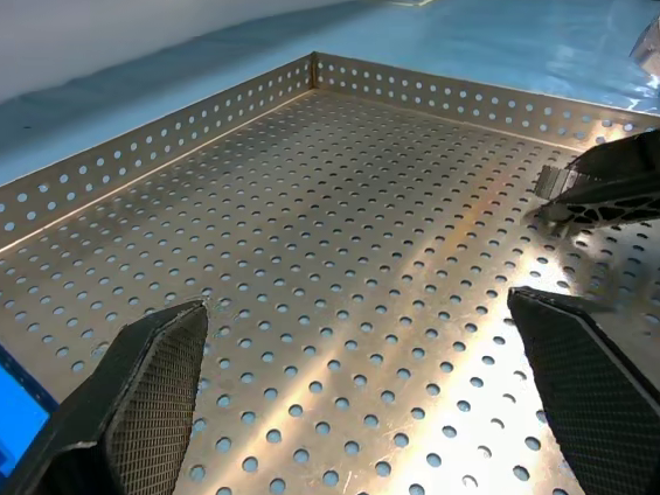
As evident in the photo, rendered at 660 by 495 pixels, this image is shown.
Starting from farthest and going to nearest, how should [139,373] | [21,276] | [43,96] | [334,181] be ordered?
[43,96]
[334,181]
[21,276]
[139,373]

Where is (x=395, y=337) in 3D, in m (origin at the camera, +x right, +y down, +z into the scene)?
(0.037, 0.051, 0.261)

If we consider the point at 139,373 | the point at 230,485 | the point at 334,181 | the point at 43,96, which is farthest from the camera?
the point at 43,96

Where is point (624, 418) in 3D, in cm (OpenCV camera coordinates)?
(4.3, 2.5, 6.8)

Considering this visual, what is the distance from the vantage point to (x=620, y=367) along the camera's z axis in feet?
0.226

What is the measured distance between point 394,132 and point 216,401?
13.01 inches

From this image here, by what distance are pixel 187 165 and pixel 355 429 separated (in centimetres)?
29.2

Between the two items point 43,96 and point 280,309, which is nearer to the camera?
point 280,309

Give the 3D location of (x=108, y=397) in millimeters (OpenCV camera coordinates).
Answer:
(-31, 21, 63)

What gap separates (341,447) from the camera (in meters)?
0.211

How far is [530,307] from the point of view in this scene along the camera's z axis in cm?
9.7

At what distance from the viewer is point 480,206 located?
0.359 meters

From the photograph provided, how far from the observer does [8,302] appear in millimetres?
281

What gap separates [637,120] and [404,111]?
0.702 feet

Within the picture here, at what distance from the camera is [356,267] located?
0.302 m

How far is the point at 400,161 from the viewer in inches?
16.46

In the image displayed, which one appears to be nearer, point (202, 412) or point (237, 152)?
point (202, 412)

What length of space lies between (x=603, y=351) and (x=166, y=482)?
74mm

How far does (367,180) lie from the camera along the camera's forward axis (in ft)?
1.285

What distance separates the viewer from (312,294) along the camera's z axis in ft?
0.932

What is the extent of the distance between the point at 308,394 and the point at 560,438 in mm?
160

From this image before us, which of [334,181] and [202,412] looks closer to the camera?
[202,412]

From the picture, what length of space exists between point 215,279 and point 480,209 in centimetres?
20.4
